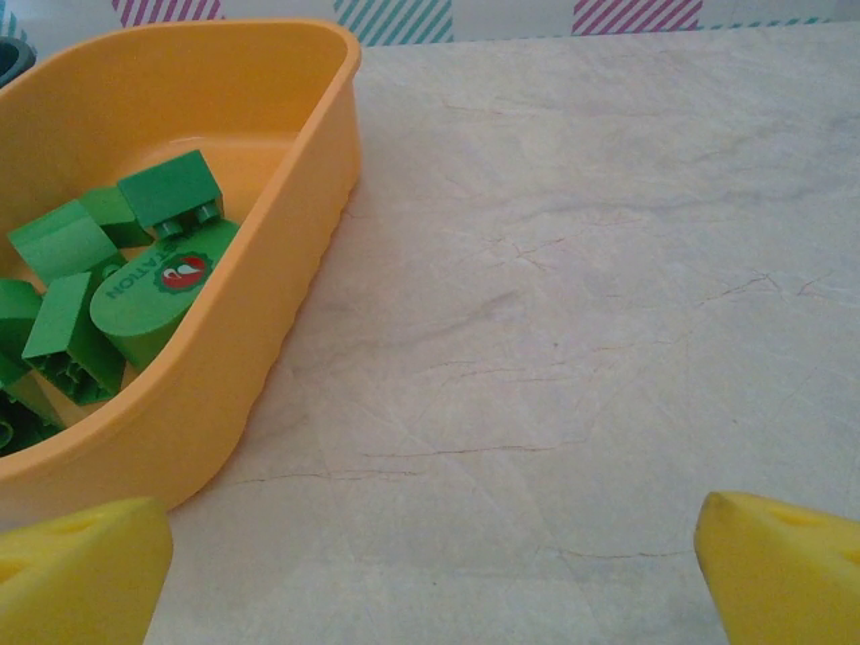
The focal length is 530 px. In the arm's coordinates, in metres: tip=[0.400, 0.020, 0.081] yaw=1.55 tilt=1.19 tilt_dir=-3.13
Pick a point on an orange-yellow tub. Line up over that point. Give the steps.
Orange-yellow tub: pixel (288, 309)
Going straight down, the gripper lands at: (452, 618)
Offset right in the picture ≈ -0.057 m
Offset up in the picture ≈ 0.101 m
Picture right, in the arm's axes = (cos(yaw), sin(yaw)) = (cos(1.55), sin(1.55)) = (0.021, 1.000)
Picture up, in the arm's axes = (-sin(yaw), cos(yaw)) = (-1.000, 0.021)
Move = offset right × picture right + offset up × picture up = -0.057 × (0.021, 1.000) + 0.101 × (-1.000, 0.021) = (-0.102, -0.055) m
Target = tip + move = (0.400, 0.020) + (-0.102, -0.055) = (0.298, -0.035) m
Distance to move = √((-0.102)² + (-0.055)²) = 0.116 m
Lined up before the move (within 0.02 m)? 0.116 ≥ 0.02, so no
